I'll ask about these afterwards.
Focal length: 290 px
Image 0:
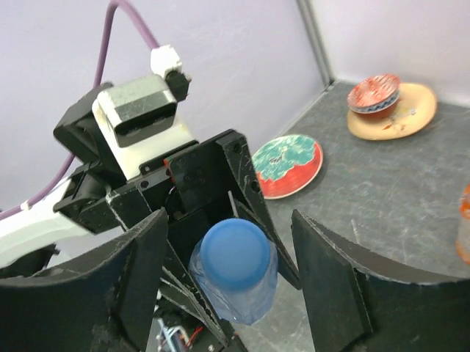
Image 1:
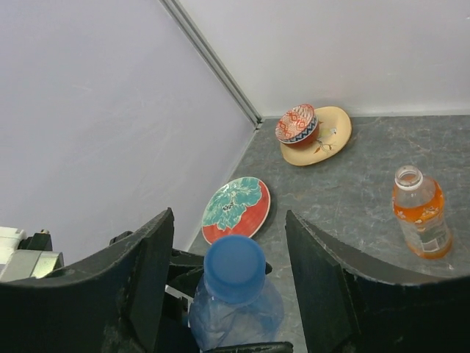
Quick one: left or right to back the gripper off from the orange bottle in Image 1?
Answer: Left.
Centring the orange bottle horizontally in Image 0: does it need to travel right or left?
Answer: Left.
